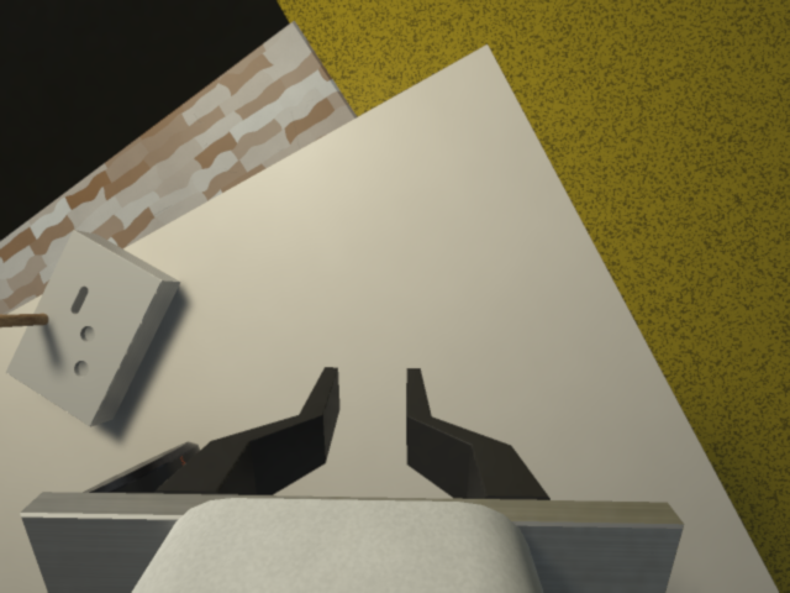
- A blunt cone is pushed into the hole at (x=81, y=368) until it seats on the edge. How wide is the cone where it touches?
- 1.1 cm.
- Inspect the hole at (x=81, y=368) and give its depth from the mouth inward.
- 0.3 cm.
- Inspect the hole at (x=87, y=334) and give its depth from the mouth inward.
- 0.3 cm.
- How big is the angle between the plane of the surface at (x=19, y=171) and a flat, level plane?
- 90°.
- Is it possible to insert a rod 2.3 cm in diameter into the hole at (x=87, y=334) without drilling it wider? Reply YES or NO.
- NO.
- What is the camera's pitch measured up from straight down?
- 8°.
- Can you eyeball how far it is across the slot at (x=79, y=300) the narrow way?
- 0.7 cm.
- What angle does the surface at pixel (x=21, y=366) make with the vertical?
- 90°.
